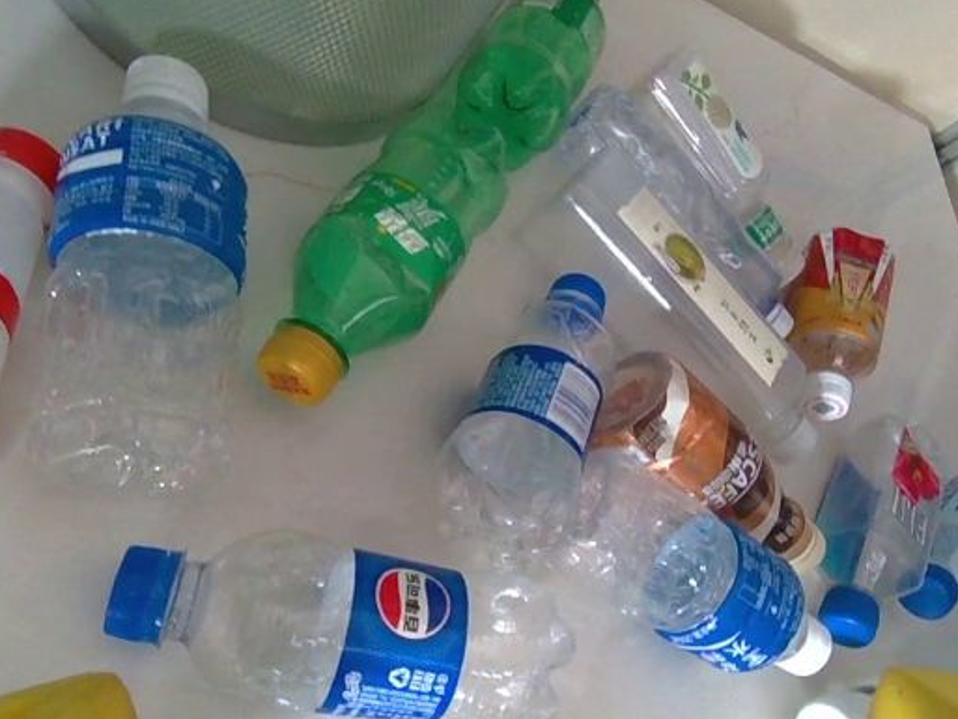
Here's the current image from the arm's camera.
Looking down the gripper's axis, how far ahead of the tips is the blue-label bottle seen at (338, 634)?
around 11.4 cm
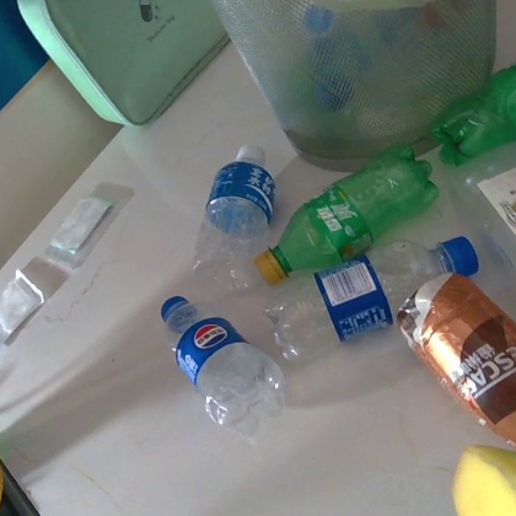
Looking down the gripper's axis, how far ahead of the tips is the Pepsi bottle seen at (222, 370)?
around 22.1 cm
